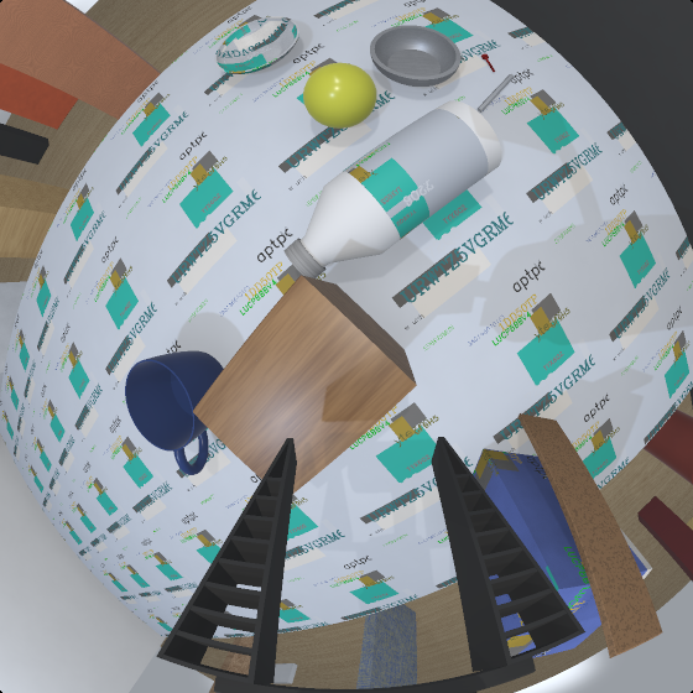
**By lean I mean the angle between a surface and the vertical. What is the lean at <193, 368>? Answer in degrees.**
3

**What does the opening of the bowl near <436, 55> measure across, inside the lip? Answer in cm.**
7.2

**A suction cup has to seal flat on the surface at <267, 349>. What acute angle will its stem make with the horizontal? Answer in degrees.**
90

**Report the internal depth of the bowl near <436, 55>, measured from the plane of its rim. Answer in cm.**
2.3

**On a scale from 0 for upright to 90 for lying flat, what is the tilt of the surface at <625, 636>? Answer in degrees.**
12

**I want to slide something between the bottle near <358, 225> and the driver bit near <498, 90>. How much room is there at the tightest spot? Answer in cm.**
4.7

